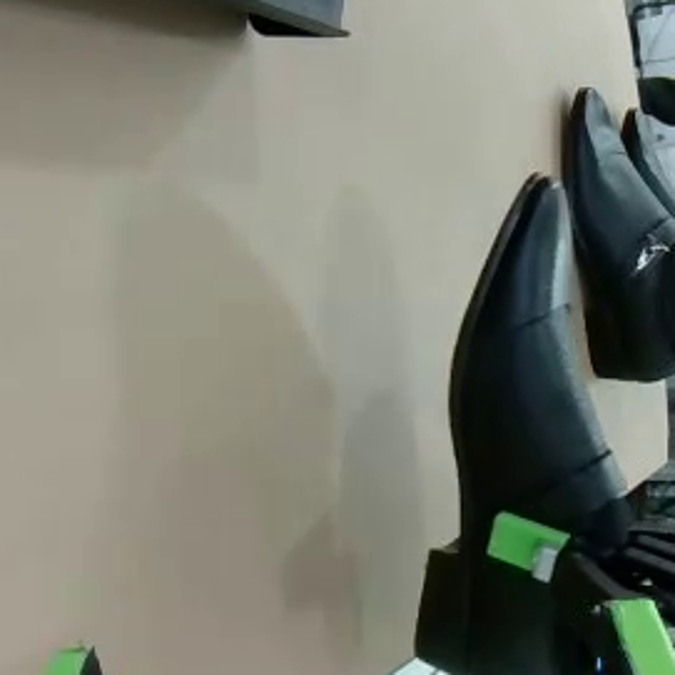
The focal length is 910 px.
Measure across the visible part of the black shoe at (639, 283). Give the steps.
True span: about 22.8 cm
Edge pixels: (618, 135), (653, 380)
Span in the image = sqrt((653 - 618)^2 + (380 - 135)^2) = 247 px
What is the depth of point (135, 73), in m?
0.38
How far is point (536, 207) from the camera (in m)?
0.42
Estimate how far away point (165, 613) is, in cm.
39.2
